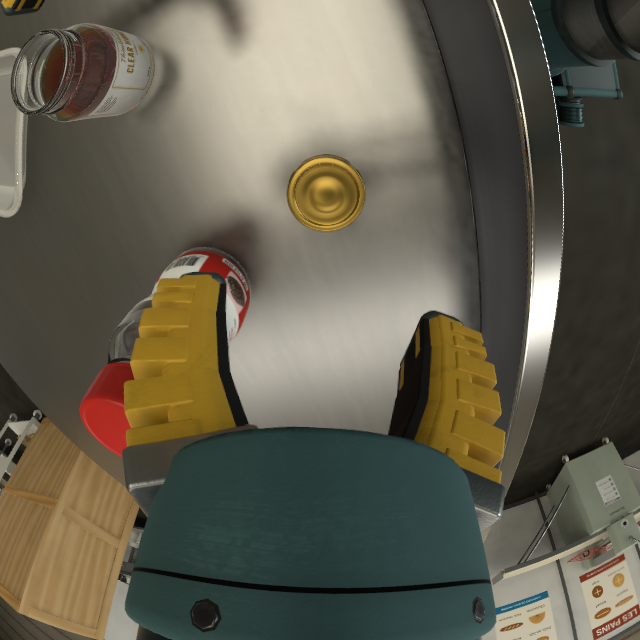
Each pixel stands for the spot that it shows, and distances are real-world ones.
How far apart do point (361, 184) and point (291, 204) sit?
5.3 centimetres

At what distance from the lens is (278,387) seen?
1.160ft

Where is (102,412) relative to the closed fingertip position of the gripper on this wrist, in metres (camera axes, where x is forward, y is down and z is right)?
(0.014, 0.040, -0.110)

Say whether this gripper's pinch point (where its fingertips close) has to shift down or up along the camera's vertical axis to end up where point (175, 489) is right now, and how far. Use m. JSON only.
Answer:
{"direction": "down", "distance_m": 0.020}

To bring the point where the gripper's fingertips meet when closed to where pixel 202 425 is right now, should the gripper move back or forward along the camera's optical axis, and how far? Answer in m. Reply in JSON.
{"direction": "back", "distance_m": 0.058}

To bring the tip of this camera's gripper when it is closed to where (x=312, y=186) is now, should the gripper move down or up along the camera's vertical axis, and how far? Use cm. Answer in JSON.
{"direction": "up", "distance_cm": 10.3}

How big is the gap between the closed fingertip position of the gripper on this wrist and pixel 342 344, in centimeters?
20.0

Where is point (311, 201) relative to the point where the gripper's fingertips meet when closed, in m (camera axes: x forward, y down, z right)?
(0.106, -0.093, -0.006)

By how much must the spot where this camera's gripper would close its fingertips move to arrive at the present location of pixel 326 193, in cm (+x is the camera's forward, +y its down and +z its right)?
(10.2, -9.8, 0.5)

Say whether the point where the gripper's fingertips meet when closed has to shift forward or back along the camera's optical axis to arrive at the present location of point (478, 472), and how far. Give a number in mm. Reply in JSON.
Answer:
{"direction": "back", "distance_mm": 58}

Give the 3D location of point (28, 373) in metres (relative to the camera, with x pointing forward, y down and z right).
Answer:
(0.372, 0.088, -0.481)

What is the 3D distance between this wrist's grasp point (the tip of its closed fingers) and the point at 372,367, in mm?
226

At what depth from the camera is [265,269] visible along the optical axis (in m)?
0.27

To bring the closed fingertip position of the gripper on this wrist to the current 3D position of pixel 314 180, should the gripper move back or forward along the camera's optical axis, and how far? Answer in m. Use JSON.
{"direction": "forward", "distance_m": 0.097}

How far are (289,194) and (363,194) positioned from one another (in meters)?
0.05

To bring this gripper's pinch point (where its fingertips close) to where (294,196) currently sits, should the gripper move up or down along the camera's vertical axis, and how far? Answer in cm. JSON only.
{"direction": "up", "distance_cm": 9.7}

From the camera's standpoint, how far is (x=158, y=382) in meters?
0.07

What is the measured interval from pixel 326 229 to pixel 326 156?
5.5 cm

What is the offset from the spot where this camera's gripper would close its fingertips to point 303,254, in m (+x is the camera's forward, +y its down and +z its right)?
(0.144, -0.061, -0.014)

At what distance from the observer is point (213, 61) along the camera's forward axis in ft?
0.56
